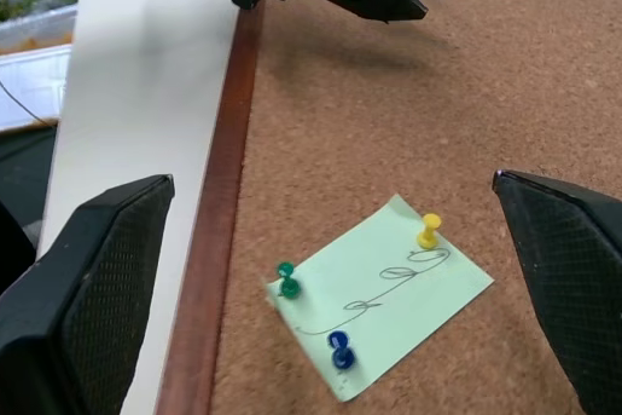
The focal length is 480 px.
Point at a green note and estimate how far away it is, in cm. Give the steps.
Position in the image: (384, 294)
Edge pixels: (301, 346), (422, 244)
Size in the image = sqrt((422 - 301)**2 + (346 - 244)**2) = 158 px
Physical size ~ 5.9 cm
Distance = focal length * physical size / size in the image = 480 * 5.9 / 158 = 17.9 cm
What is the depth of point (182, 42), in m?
0.33
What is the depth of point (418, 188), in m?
0.20
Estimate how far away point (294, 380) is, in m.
0.15
